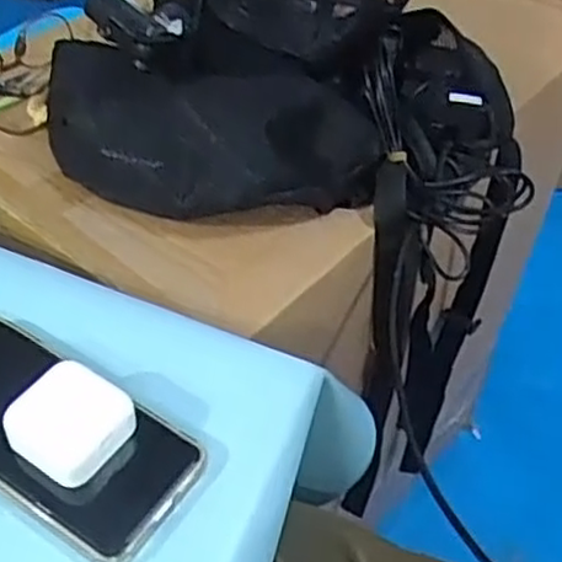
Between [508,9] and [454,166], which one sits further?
[508,9]

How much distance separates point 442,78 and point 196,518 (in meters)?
0.407

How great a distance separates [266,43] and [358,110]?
0.087 meters

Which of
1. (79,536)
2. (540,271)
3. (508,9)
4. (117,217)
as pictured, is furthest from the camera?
(540,271)

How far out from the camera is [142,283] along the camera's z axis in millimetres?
575

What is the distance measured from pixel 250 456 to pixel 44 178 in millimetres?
323

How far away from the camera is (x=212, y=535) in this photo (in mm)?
416

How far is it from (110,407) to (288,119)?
0.877ft

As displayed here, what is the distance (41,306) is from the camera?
51.2cm

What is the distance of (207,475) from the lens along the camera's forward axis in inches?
17.20

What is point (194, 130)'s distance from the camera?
1.978 feet

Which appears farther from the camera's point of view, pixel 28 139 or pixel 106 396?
pixel 28 139

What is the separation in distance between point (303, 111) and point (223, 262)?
0.415ft

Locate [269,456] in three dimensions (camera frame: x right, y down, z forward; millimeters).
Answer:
(-6, 93, 449)

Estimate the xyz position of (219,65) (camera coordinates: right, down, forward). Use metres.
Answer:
(-0.047, -0.166, 0.638)

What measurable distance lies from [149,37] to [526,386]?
1084 millimetres

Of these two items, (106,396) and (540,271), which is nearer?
(106,396)

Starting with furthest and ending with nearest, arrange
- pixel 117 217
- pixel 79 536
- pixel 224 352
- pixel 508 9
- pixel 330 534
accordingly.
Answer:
pixel 508 9
pixel 117 217
pixel 330 534
pixel 224 352
pixel 79 536

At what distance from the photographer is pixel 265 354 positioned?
49.4 centimetres

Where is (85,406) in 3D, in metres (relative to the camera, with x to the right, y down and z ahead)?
(-0.102, 0.065, 0.435)

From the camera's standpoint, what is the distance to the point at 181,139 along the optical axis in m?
0.605

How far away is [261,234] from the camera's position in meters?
0.614

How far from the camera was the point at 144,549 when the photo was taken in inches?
16.12
